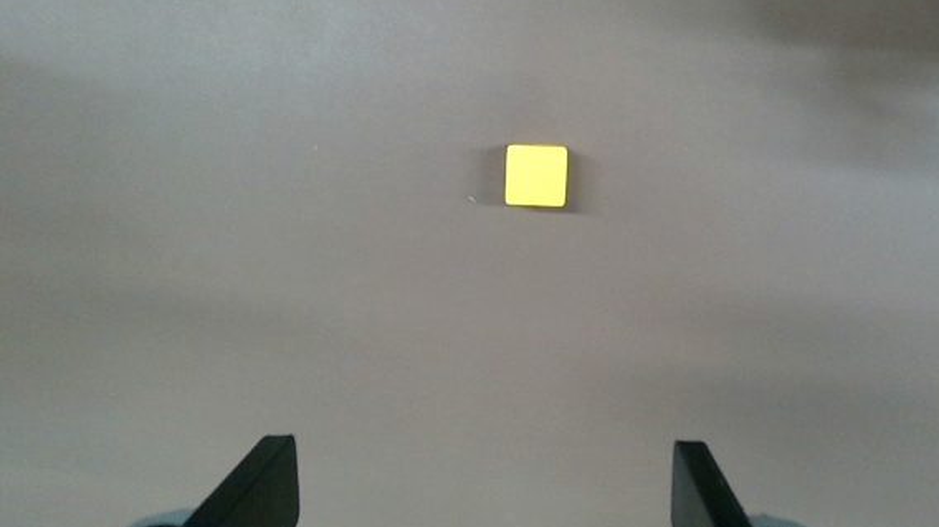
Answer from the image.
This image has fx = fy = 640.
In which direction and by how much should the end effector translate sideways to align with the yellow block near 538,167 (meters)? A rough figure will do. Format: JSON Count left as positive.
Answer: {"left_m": -0.02}
